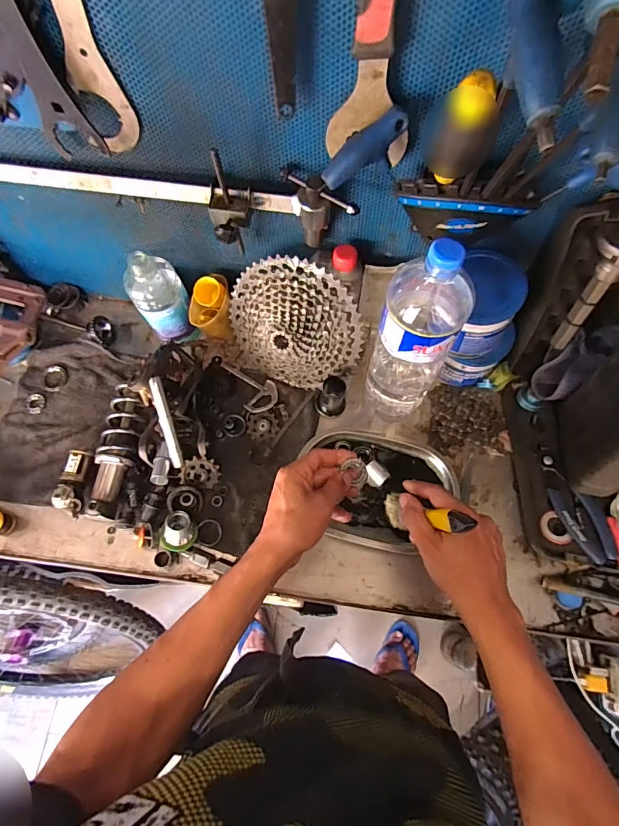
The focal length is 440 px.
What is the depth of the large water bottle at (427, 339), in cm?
52.8
